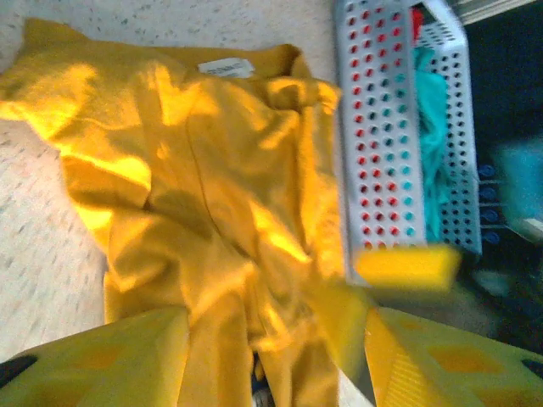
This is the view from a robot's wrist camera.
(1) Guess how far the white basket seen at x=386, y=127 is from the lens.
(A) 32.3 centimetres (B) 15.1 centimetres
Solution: (A) 32.3 centimetres
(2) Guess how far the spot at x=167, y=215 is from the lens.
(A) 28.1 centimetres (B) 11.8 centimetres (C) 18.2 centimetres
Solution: (C) 18.2 centimetres
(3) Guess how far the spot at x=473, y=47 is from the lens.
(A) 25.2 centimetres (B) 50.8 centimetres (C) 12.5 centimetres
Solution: (B) 50.8 centimetres
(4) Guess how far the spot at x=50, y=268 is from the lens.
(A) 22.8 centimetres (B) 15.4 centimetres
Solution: (B) 15.4 centimetres
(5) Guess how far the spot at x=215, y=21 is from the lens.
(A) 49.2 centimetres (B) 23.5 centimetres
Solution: (B) 23.5 centimetres
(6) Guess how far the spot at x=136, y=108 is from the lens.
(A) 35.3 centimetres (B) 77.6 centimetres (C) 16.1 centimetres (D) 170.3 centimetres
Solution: (C) 16.1 centimetres
